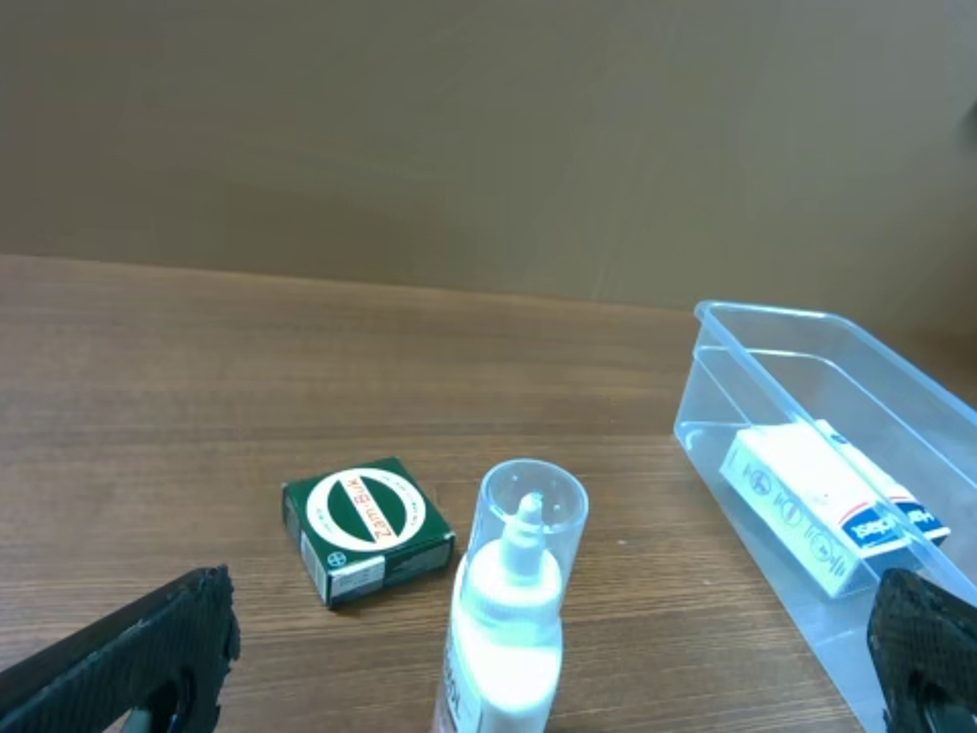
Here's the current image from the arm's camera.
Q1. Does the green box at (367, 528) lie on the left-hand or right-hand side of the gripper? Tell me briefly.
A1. Left, I think.

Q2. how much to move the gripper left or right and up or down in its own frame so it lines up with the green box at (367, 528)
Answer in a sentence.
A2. Move 8.9 cm to the left and 13.3 cm down.

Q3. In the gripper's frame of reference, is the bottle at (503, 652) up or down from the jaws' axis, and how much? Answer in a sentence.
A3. The up/down move of the end effector in its own frame that lines it up with the bottle at (503, 652) is 7.6 cm down.

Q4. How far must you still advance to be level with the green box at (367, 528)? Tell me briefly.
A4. 17.6 cm or so.

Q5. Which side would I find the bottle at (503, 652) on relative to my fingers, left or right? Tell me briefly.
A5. Left.

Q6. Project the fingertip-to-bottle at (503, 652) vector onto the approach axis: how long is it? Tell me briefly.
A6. Something like 5.6 cm.

